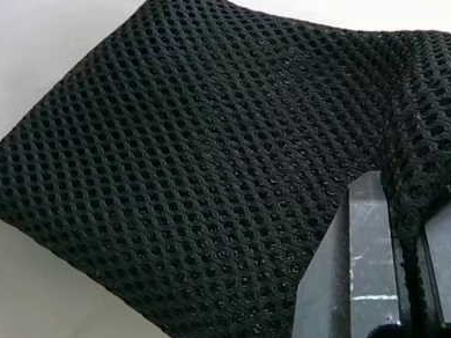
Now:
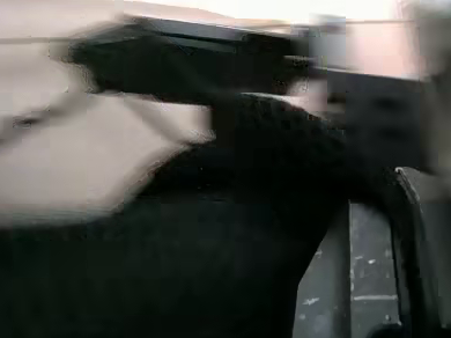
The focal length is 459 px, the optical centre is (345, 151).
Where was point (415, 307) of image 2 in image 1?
on the gripper
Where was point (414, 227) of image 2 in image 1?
on the gripper
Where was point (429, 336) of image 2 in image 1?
on the gripper
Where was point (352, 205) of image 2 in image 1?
on the gripper
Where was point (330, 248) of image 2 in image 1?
on the gripper
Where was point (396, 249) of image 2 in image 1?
on the gripper
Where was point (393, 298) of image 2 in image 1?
on the gripper
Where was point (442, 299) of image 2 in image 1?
on the gripper
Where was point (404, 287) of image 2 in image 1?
on the gripper
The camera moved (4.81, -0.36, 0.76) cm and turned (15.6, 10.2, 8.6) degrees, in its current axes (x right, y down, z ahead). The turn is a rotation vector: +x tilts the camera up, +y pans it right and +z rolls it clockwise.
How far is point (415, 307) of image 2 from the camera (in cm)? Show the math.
Match in image 1: it moves with the camera, so can't triangulate
Depth: about 6.1 cm
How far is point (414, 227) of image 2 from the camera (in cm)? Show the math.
Match in image 1: it moves with the camera, so can't triangulate
Depth: about 6.9 cm
